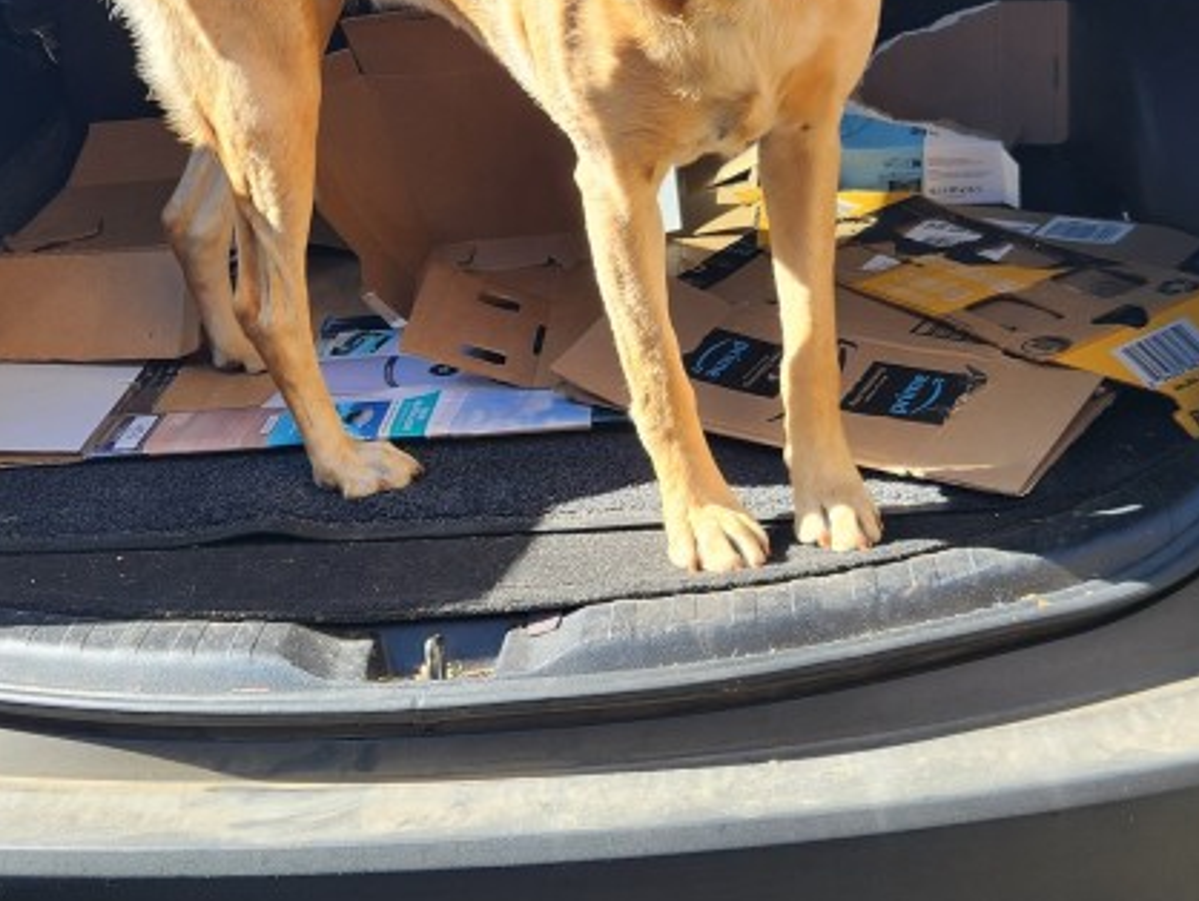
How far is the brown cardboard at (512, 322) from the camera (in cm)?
283.2
